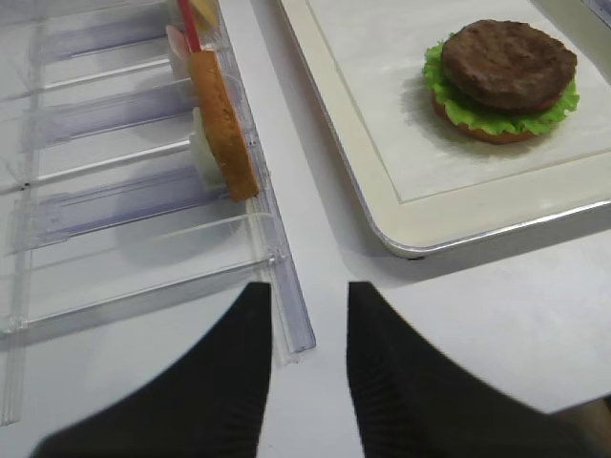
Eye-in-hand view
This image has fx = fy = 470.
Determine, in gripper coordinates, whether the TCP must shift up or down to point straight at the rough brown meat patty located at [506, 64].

up

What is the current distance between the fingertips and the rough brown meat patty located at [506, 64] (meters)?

around 0.339 m

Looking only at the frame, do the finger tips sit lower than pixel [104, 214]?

yes

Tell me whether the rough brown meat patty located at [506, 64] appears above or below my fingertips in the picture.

above

